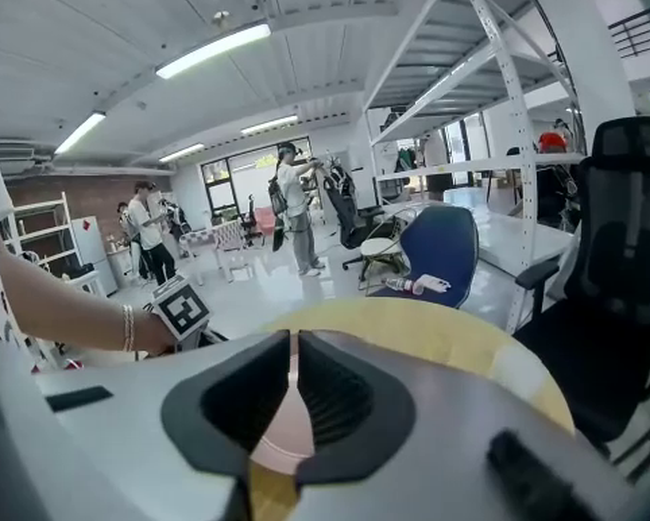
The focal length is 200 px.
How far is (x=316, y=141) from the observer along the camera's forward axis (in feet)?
14.200

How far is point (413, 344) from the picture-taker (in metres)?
0.361

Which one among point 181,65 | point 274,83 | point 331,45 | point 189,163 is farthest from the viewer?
point 189,163

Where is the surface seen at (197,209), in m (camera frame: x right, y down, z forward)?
(-3.042, -1.162, 4.164)

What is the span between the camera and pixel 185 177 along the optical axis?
3.839 meters

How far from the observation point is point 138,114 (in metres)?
1.849

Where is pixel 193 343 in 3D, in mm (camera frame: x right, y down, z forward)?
(-177, 122, 242)

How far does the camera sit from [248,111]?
9.802ft

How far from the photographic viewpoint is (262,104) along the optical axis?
2962 mm

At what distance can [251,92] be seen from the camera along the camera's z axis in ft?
8.318

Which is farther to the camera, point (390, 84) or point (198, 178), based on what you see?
point (198, 178)

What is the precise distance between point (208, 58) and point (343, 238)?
9.067 feet

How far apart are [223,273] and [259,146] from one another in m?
2.926

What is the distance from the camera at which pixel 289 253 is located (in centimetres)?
360.8

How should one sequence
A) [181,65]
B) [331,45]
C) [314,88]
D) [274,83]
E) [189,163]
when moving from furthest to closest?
[189,163] > [314,88] > [274,83] > [331,45] > [181,65]

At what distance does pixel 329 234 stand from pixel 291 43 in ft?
11.392

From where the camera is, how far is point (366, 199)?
512.1cm

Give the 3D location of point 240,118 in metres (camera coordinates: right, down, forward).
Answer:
(-1.535, -2.662, 3.022)

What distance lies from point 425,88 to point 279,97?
264.3 centimetres

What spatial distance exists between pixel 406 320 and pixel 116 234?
5474mm

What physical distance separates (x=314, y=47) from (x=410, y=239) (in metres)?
2.774

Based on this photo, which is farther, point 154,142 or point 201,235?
point 154,142
